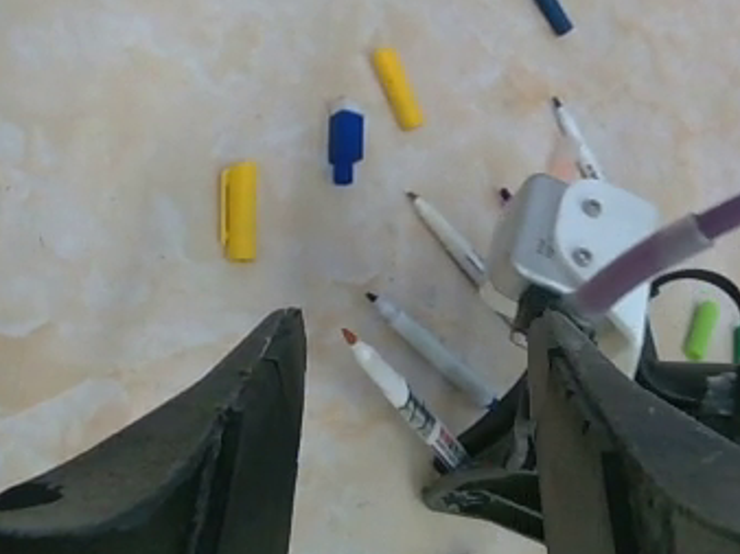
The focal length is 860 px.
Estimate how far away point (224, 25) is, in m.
0.376
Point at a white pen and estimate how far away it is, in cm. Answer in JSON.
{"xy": [432, 349], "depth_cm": 39.5}
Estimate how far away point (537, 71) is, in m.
0.514
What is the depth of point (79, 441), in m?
0.294
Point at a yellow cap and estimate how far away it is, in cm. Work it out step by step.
Position in the image: (397, 90)
Endpoints: (381, 48), (413, 127)
Apparent size = √((413 − 381)² + (127 − 48)²) = 85 px
Real size ≈ 4.2 cm
Distance = focal length × real size ÷ apparent size = 860 × 4.2 ÷ 85 = 42.5 cm
